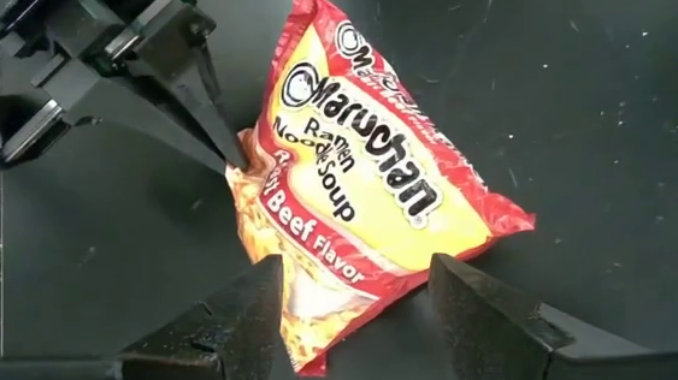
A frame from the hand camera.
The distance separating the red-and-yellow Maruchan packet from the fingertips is 0.053 m.
